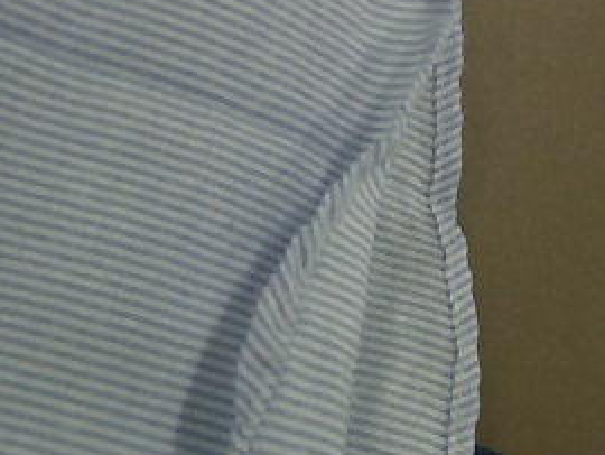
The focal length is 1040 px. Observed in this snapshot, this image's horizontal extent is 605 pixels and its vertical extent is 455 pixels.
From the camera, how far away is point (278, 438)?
0.20 meters

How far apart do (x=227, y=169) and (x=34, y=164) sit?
0.04 metres

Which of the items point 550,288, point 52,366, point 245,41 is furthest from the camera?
point 550,288

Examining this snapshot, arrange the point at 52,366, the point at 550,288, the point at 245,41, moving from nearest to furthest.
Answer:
the point at 52,366 < the point at 245,41 < the point at 550,288

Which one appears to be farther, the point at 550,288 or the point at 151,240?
the point at 550,288

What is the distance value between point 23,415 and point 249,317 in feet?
0.15

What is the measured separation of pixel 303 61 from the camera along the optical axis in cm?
21.9

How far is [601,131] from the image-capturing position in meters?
0.26

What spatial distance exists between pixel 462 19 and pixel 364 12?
31 millimetres

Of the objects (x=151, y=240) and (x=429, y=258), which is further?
(x=429, y=258)

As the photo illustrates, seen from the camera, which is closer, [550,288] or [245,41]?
[245,41]

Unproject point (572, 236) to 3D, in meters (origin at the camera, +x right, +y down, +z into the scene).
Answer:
(0.064, 0.002, 0.250)

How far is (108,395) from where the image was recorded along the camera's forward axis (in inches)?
7.55

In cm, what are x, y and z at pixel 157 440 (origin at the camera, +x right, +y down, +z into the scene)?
(-2.7, 4.0, 19.2)

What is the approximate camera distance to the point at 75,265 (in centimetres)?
19.5

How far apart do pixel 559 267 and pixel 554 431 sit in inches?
1.52

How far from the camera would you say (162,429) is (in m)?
0.19

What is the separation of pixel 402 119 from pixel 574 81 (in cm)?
5.7

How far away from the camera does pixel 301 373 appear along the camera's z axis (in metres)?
0.20

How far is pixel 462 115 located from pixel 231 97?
0.197 feet

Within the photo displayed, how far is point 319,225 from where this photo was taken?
8.25 inches

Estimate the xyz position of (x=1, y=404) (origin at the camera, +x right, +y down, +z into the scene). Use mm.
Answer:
(-55, 32, 185)

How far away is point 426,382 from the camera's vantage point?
0.21 m
